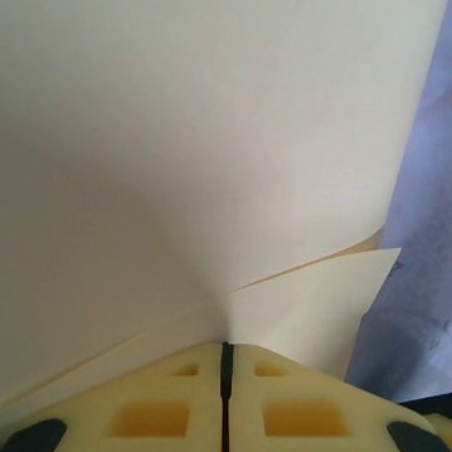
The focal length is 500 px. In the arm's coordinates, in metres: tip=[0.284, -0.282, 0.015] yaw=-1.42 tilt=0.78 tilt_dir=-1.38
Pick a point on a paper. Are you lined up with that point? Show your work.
Paper: pixel (156, 83)
Spot straight below the gripper: (220, 364)
Error right in the image ≈ -0.013 m
Error up in the image ≈ 0.057 m
Image right, in the arm's axes = (cos(yaw), sin(yaw)) = (cos(-1.42), sin(-1.42)) = (0.150, -0.989)
Image up, in the arm's axes = (-sin(yaw), cos(yaw)) = (0.989, 0.150)
Move = error right * image right + error up * image up = -0.013 * (0.150, -0.989) + 0.057 * (0.989, 0.150) = (0.054, 0.021) m
Goal = tip + move = (0.284, -0.282) + (0.054, 0.021) = (0.338, -0.261) m
Length of the move = sqrt(0.054^2 + 0.021^2) = 0.058 m
Lined up (within 0.02 m)? 0.058 >= 0.02, so no
